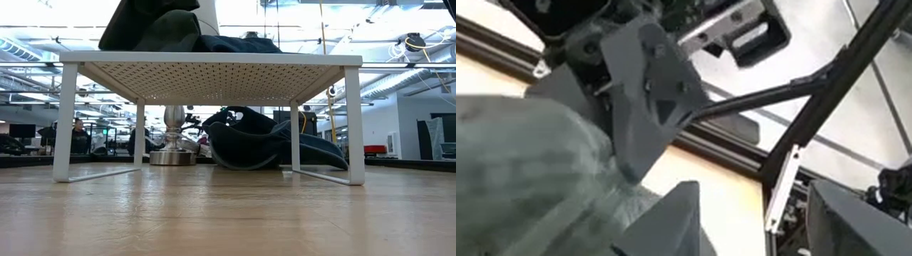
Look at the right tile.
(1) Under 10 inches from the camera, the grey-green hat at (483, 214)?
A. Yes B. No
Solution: A.
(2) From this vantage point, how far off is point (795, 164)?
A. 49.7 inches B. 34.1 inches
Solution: B.
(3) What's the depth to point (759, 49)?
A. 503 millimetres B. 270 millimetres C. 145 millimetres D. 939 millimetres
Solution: B.
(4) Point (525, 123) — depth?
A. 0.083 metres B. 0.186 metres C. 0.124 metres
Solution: B.
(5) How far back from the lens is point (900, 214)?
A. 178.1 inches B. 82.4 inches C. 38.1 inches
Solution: C.
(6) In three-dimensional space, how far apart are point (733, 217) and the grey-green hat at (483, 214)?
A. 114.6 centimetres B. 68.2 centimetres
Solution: B.
